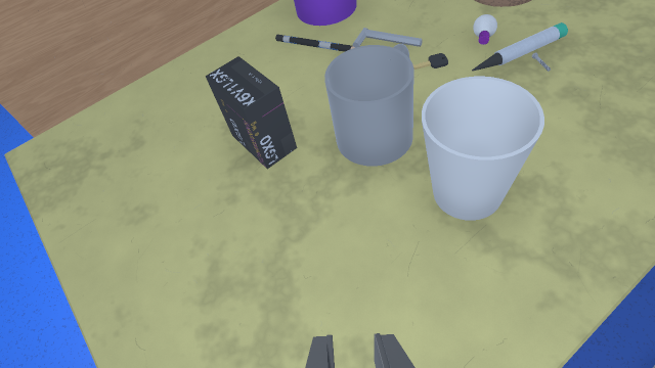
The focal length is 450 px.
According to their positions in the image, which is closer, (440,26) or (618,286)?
(618,286)

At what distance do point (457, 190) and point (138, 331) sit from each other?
11.51 inches

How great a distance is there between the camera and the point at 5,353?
1.332m

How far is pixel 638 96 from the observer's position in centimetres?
45.8

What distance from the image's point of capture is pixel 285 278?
0.392 meters

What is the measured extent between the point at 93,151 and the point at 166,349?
273 millimetres

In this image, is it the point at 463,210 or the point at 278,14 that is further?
the point at 278,14

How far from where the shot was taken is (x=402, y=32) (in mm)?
578

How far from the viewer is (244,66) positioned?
43.8 centimetres

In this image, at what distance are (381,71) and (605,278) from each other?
0.269 meters

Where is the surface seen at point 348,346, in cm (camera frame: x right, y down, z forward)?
(1.6, 12.6, 35.0)

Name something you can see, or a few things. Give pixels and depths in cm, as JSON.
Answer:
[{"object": "marker", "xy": [525, 46], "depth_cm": 50.6}, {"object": "bulb", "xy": [485, 28], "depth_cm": 52.5}, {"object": "cup", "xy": [478, 132], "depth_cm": 40.0}, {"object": "box", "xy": [253, 110], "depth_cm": 41.0}, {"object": "mug", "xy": [374, 121], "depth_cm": 40.2}, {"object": "bolt", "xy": [540, 61], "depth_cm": 50.2}]

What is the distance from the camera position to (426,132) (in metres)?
0.336

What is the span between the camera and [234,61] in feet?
1.462

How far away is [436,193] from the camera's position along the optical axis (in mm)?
399

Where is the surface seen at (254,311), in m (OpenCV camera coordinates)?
(-0.062, 0.107, 0.378)

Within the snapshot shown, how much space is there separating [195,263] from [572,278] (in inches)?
12.65

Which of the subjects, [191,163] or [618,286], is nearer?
[618,286]
